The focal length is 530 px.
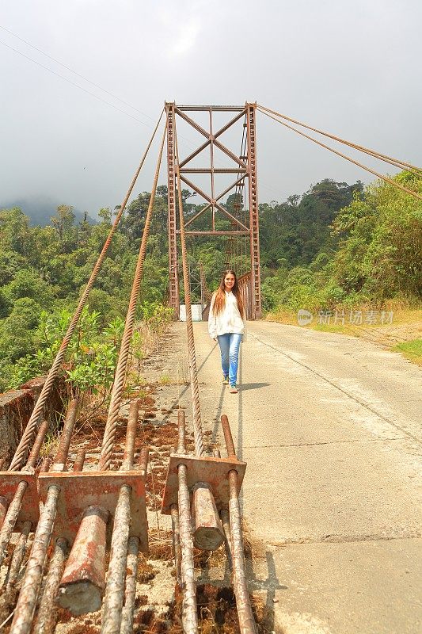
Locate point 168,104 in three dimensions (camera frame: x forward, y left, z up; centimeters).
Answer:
(987, 79, 394)

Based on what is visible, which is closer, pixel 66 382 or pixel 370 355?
pixel 66 382

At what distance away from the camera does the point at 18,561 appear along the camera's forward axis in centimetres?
196

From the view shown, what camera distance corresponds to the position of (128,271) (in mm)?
40156

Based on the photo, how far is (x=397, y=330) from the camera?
11.8m

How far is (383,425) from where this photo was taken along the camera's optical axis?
422 centimetres

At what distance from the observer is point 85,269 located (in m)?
43.1

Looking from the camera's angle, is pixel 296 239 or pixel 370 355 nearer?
pixel 370 355

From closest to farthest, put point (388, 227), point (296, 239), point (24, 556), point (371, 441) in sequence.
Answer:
1. point (24, 556)
2. point (371, 441)
3. point (388, 227)
4. point (296, 239)

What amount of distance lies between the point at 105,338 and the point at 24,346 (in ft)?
72.1

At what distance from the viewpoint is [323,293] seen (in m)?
19.7

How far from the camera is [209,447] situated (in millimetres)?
3762

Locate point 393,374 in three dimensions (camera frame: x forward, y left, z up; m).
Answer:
(6.64, -2.27, -0.72)

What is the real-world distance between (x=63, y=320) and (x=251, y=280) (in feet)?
56.6

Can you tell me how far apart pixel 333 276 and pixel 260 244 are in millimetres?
39449

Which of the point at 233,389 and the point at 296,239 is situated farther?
the point at 296,239

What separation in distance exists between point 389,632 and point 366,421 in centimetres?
273

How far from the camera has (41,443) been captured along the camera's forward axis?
2.34 m

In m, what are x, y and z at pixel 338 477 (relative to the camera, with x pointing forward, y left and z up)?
(3.13, -0.75, -0.94)

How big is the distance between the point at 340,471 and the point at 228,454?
1.49 meters

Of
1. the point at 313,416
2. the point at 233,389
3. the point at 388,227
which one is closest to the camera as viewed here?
the point at 313,416

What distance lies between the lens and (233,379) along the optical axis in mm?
5965

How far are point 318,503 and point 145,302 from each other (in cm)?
1141
